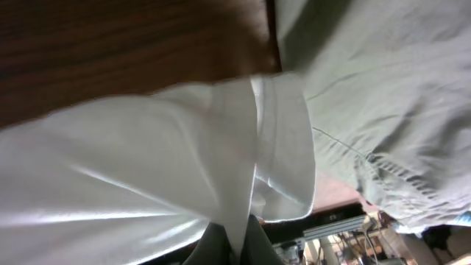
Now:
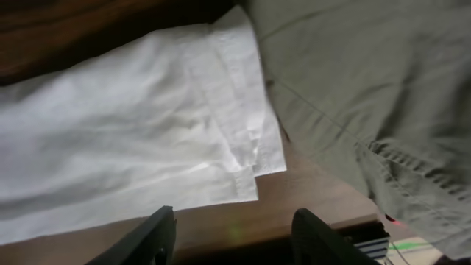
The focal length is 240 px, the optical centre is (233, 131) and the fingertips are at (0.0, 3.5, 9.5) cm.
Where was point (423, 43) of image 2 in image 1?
[430, 90]
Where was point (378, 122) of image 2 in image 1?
[378, 140]
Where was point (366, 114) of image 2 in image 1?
[370, 136]
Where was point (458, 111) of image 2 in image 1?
[444, 139]
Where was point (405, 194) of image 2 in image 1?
[386, 189]
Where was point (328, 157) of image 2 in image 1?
[334, 168]
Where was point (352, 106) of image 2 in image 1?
[361, 131]
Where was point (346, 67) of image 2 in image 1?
[364, 107]
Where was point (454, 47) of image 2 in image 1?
[454, 94]
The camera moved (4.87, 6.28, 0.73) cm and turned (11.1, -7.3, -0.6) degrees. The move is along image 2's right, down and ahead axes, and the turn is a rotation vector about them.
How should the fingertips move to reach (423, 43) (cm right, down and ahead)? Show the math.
In image 1: (430, 90)
Lens distortion: small
Without the rotation = (430, 90) rotated by (-11.1, 7.3, 0.6) degrees = (484, 137)
Disparity in y = 137 − 43 = 94 px
Pixels from centre = 137 − 131 = 6 px
Depth = (focal length × move down − pixels from centre × move ahead) ÷ disparity = (240 × 6.28 − 6 × 0.73) ÷ 94 = (1507.2 − 4.38) ÷ 94 = 1502.82 ÷ 94 = 16.0 cm
Right of the camera ≈ 12.9 cm
Down from the camera ≈ -6.0 cm
Offset = (right, down, depth) − fingertips = (12.9, -6.0, 16.0) − (0.0, 3.5, 9.5) = (12.9, -9.5, 6.5) cm
Would closing now pinch that exact spot? no
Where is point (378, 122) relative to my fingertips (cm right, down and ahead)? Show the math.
In image 1: (378, 140)
Lens distortion: small
Without the rotation = (378, 140) rotated by (-11.1, 7.3, 0.6) degrees = (428, 193)
Disparity in y = 193 − 122 = 71 px
Pixels from centre = 193 − 131 = 62 px
Depth = (focal length × move down − pixels from centre × move ahead) ÷ disparity = (240 × 6.28 − 62 × 0.73) ÷ 71 = (1507.2 − 45.26) ÷ 71 = 1461.94 ÷ 71 = 20.6 cm
Right of the camera ≈ 12.6 cm
Down from the camera ≈ -0.8 cm
Offset = (right, down, depth) − fingertips = (12.6, -0.8, 20.6) − (0.0, 3.5, 9.5) = (12.6, -4.3, 11.1) cm
Would closing now pinch that exact spot? no
